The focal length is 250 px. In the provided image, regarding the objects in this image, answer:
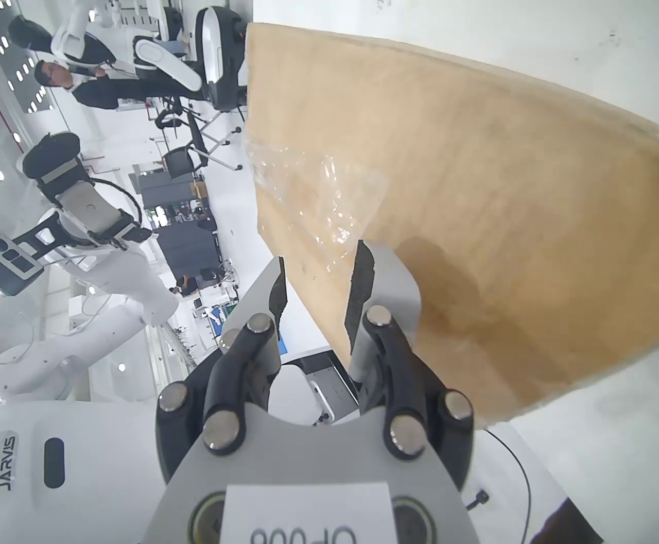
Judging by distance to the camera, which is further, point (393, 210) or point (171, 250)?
point (171, 250)

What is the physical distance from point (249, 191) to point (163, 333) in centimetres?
489.7

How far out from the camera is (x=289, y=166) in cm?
20.6

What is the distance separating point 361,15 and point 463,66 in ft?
1.041

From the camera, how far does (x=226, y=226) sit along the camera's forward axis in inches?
169.15

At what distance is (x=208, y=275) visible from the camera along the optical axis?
4.951 meters

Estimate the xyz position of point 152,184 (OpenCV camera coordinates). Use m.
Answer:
(-2.914, -1.363, 4.213)

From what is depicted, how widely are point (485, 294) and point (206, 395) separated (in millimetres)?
99

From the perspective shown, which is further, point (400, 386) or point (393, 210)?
point (393, 210)

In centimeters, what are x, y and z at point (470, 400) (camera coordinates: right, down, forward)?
(6.9, 6.3, 10.9)

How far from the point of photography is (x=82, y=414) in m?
0.358

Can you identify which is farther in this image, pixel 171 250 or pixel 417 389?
pixel 171 250

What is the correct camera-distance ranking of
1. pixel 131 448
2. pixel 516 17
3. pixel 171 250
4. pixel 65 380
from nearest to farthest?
pixel 516 17, pixel 131 448, pixel 65 380, pixel 171 250

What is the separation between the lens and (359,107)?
0.119 m

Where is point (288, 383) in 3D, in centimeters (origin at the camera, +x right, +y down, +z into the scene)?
(-7.2, 27.1, 55.1)

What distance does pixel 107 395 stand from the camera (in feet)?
15.298

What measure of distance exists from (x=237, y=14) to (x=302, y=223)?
2360 mm

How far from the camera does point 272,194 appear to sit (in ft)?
0.861

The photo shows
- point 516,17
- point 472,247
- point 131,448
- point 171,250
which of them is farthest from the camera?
point 171,250

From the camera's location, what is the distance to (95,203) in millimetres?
274

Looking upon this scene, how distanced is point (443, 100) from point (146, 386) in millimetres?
7063

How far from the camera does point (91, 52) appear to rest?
1.392 meters

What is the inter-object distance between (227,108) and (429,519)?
245.7cm
